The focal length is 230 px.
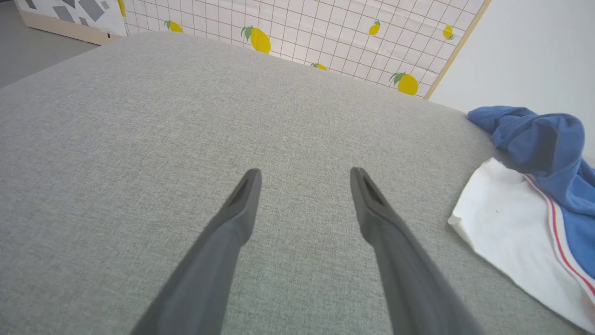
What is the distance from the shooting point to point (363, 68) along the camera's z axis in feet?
2.796

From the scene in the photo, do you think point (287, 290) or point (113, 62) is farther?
point (113, 62)

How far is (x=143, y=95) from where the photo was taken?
0.235 m

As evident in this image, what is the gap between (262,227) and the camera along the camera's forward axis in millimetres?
159

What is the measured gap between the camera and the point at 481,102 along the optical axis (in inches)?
40.31

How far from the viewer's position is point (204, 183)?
175mm

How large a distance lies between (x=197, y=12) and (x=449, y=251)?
1.012m

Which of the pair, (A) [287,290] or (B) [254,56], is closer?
(A) [287,290]

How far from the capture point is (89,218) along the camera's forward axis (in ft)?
0.465

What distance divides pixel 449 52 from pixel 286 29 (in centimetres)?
57.4

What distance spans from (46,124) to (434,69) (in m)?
0.994

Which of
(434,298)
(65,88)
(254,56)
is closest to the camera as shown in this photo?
(434,298)

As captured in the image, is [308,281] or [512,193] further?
[512,193]

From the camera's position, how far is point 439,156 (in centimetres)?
25.8

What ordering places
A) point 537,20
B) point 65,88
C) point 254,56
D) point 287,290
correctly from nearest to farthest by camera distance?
point 287,290
point 65,88
point 254,56
point 537,20

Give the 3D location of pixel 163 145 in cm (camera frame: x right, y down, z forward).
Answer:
(-11.3, -1.1, 19.2)

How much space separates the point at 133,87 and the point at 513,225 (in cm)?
40.2

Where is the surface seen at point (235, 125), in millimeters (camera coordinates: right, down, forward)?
(-60, -33, 225)

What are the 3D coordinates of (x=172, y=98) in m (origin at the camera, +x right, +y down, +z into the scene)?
(-0.131, -0.064, 0.238)

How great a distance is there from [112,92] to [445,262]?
34.2cm

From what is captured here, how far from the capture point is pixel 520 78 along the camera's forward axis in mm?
932

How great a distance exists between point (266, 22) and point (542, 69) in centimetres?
114.3

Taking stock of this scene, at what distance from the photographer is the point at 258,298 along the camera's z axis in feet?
0.431
